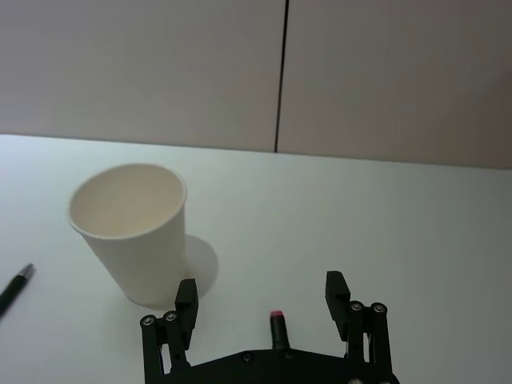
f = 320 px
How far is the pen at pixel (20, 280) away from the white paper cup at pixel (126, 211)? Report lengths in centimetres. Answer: 13.5 centimetres
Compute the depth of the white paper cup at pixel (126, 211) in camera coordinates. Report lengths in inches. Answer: 11.4 inches
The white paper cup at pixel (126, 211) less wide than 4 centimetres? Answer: No
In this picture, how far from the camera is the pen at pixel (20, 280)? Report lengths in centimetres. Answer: 30.9 centimetres
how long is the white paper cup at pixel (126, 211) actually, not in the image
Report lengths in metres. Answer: 0.121 metres
